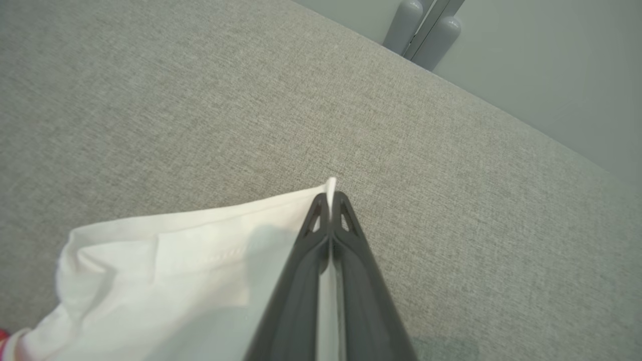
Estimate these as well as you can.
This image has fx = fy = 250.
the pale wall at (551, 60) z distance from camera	35 cm.
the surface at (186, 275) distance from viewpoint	11 cm.
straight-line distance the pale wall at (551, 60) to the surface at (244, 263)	50 cm.
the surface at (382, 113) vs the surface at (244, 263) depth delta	5 cm.
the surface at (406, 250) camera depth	13 cm.
